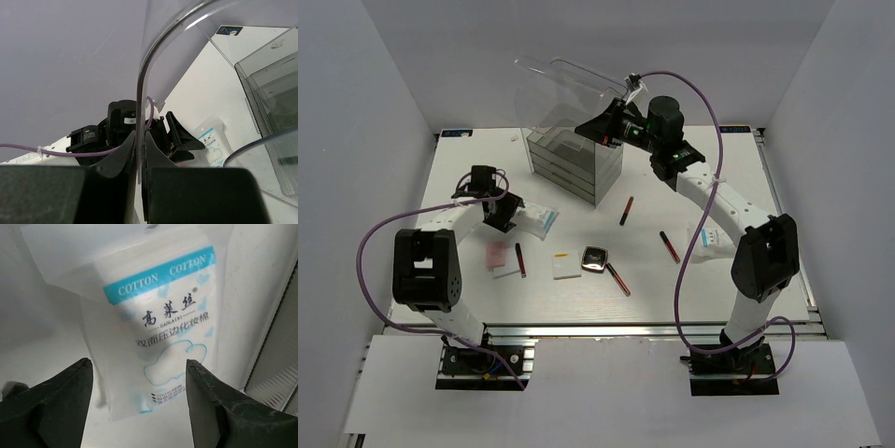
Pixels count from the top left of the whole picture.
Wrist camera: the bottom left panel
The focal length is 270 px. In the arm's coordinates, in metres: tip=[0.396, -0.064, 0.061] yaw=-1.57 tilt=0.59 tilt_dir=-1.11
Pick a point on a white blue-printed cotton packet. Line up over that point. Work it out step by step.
White blue-printed cotton packet: at (160, 321)
Where the gripper would land: (128, 352)
Error right in the image ~ 0.017 m
Error up in the image ~ 0.021 m
Image right, in the arm's axes = (cos(yaw), sin(yaw)) = (cos(-1.57), sin(-1.57)) = (0.001, -1.000)
Image up, in the arm's axes = (-sin(yaw), cos(yaw)) = (1.000, 0.001)
Move = error right * image right + error up * image up = 0.017 * (0.001, -1.000) + 0.021 * (1.000, 0.001) = (0.021, -0.017) m
Target = tip + move = (0.396, -0.064) + (0.021, -0.017) = (0.417, -0.081) m
Distance to move = sqrt(0.021**2 + (-0.017)**2) = 0.027 m
Lined up to begin with (within 0.02 m)? 0.027 >= 0.02, so no
